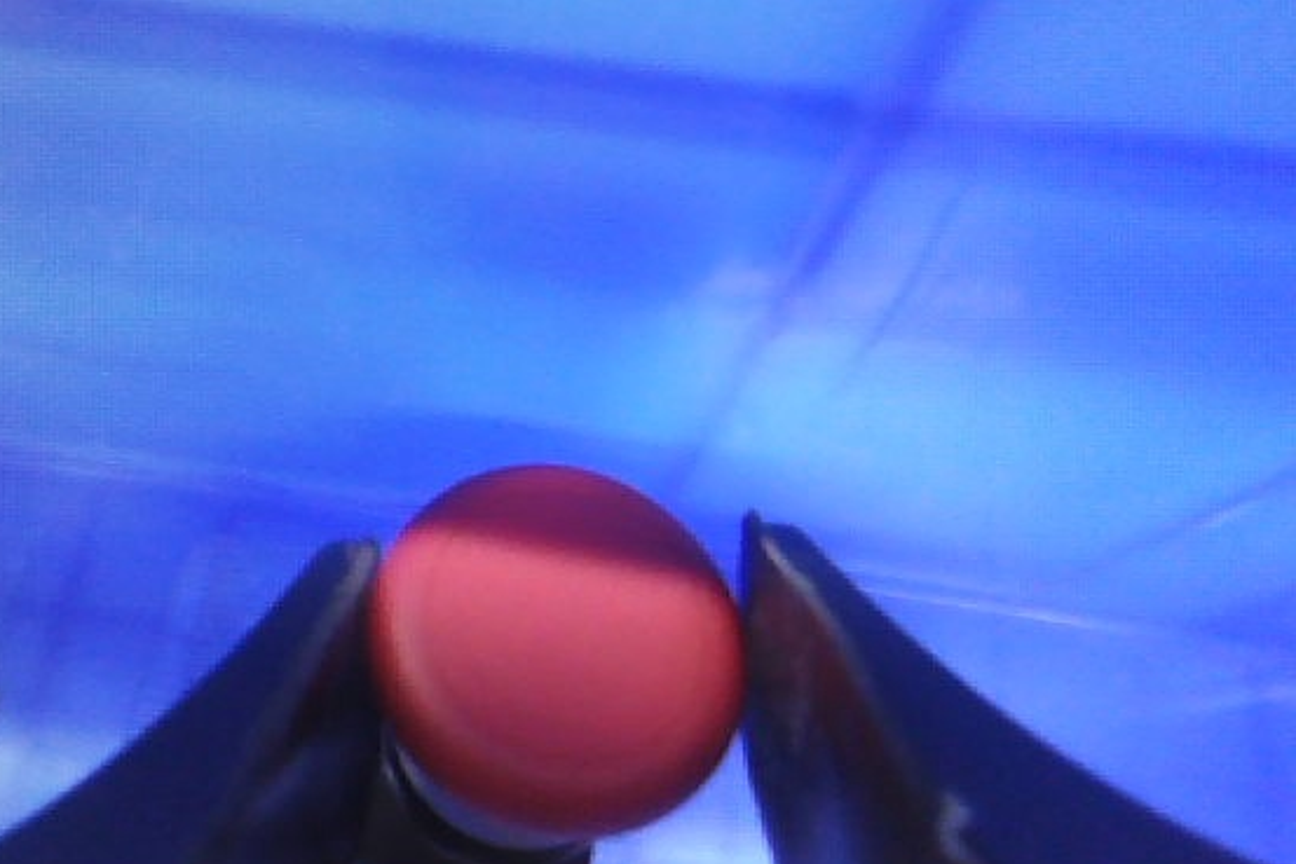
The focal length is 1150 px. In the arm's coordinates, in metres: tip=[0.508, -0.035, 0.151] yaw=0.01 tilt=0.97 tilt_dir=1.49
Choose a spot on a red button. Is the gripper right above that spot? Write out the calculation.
Red button: pixel (558, 645)
Going straight down, the gripper lands at: (568, 625)
Error right in the image: about -0.003 m
Error up in the image: about -0.007 m
Image right, in the arm's axes = (cos(yaw), sin(yaw)) = (cos(0.01), sin(0.01)) = (1.000, 0.010)
Image up, in the arm's axes = (-sin(yaw), cos(yaw)) = (-0.010, 1.000)
Move = error right * image right + error up * image up = -0.003 * (1.000, 0.010) + (-0.007) * (-0.010, 1.000) = (-0.003, -0.007) m
New position = tip + move = (0.508, -0.035) + (-0.003, -0.007) = (0.505, -0.042) m
Distance to move = sqrt((-0.003)^2 + (-0.007)^2) = 0.008 m
Lined up (within 0.02 m)? 0.008 < 0.02, so yes
